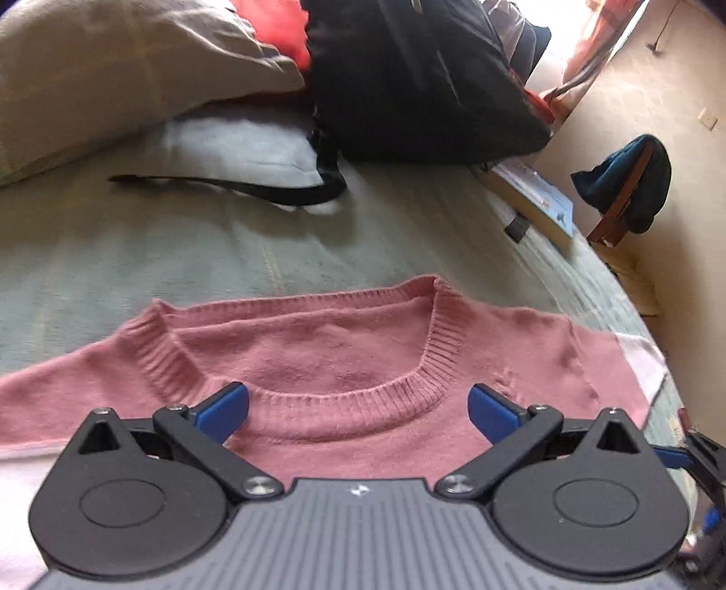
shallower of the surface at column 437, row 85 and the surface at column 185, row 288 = surface at column 185, row 288
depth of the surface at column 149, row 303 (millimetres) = 169
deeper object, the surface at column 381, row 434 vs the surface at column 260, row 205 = surface at column 260, row 205
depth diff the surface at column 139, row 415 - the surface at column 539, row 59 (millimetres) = -1187
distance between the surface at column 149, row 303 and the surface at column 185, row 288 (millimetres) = 25
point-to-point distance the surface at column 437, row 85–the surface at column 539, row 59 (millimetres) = 1845
